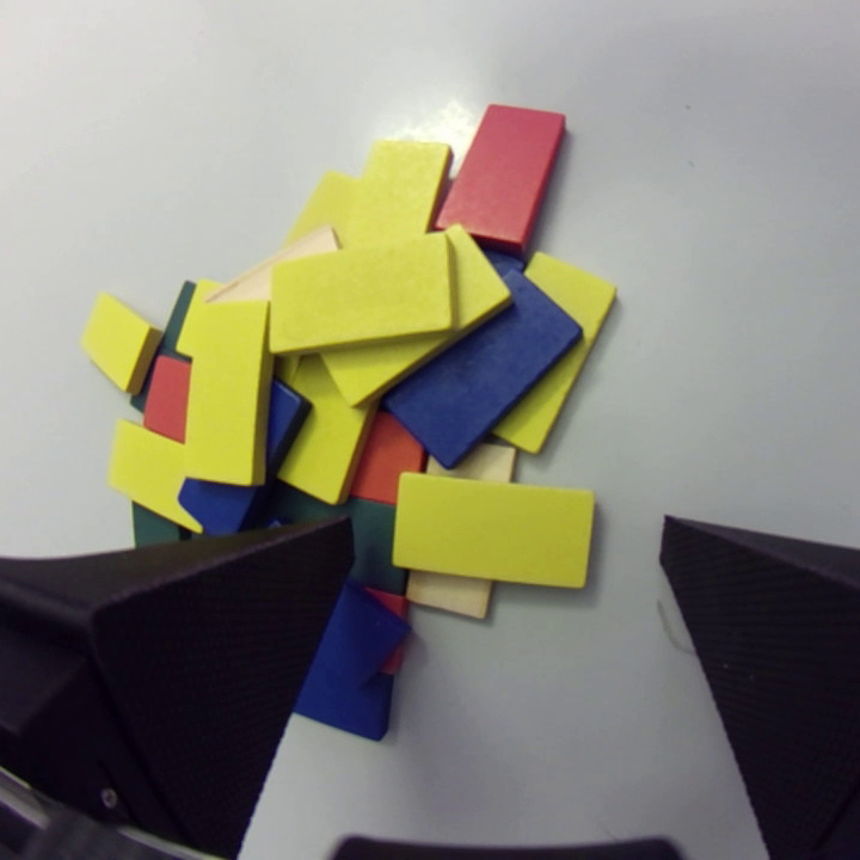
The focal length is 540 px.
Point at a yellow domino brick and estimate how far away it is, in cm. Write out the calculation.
Position in the image: (486, 529)
Edges: (396, 520), (590, 540)
Size in pixels = √((590 - 396)² + (540 - 520)²) = 195 px
Real size ≈ 4.2 cm
Depth = focal length · real size / size in pixels = 540 · 4.2 / 195 = 11.6 cm
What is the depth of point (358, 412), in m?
0.118
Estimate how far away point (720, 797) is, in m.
0.103
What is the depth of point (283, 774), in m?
0.121
